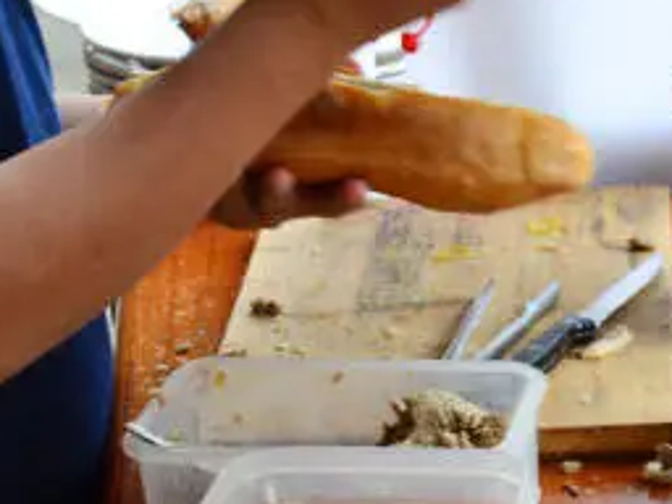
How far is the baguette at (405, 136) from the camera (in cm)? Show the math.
Edges: (287, 124), (592, 178)
Actual size ≈ 19.5 cm
Size in pixels = √((592 - 287)² + (178 - 124)²) = 310 px
Focal length ≈ 1770 px
Depth = focal length · actual size / size in pixels = 1770 · 19.5 / 310 = 111.3 cm
